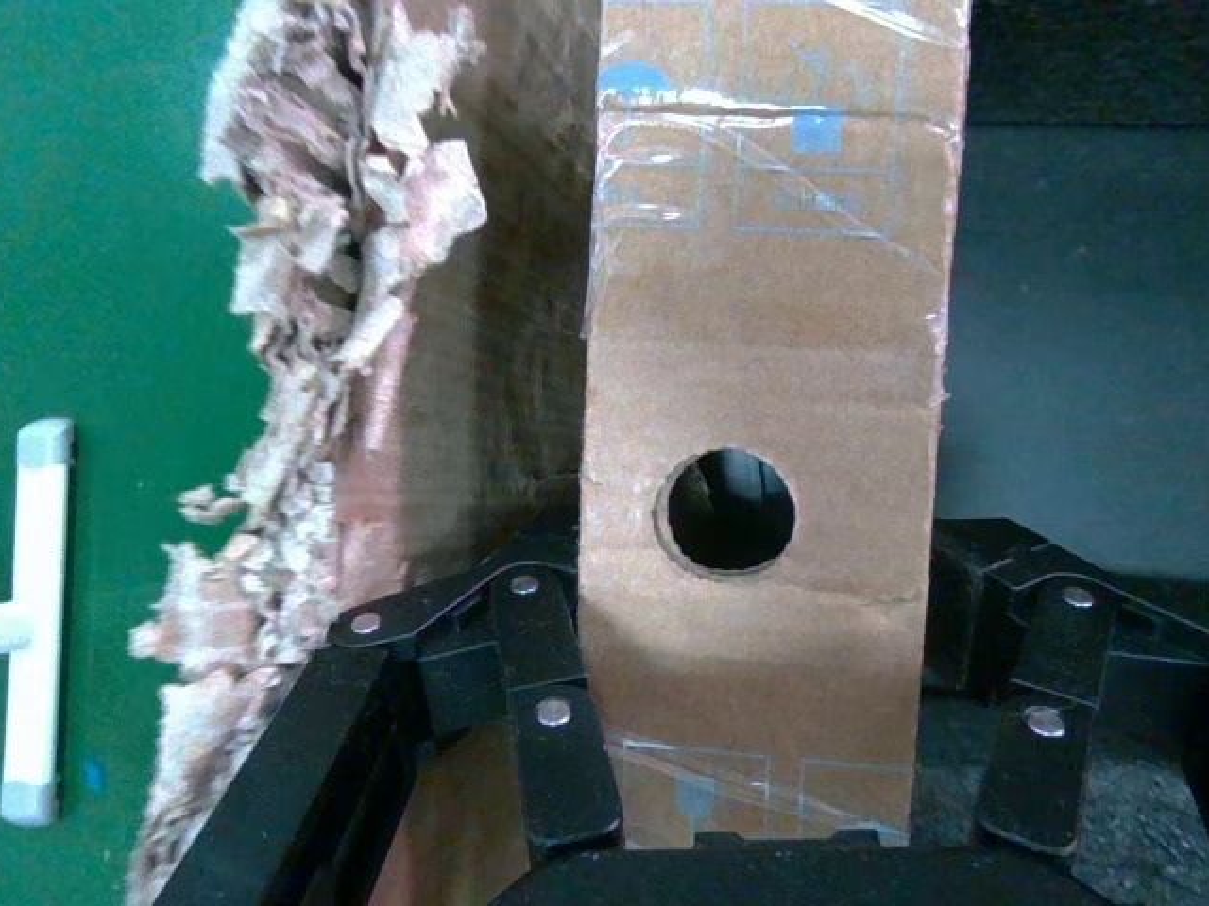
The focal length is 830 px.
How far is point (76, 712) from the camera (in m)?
0.366
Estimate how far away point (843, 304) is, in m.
0.116
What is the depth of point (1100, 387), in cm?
30.6
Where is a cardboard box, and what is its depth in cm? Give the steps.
Location: (760, 376)
Edges: (586, 413), (939, 430)
Apparent size = sqrt((939 - 586)**2 + (430 - 413)**2) = 353 px
Physical size ~ 5.0 cm
Depth = focal length * physical size / apparent size = 830 * 5.0 / 353 = 11.8 cm
